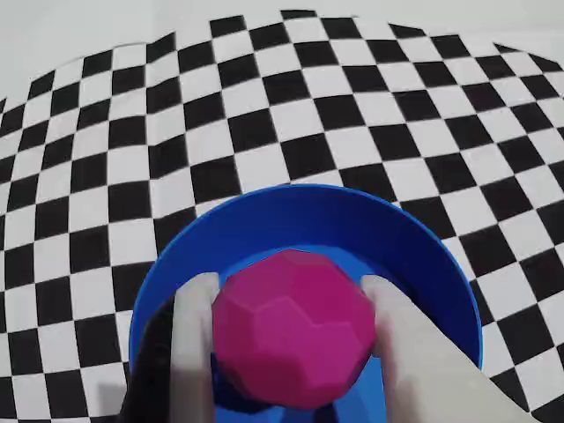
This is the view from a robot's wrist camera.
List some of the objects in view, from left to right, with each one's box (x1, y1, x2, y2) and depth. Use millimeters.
1. black and white checkered cloth: [0, 11, 564, 423], 205 mm
2. blue bowl: [130, 185, 482, 367], 168 mm

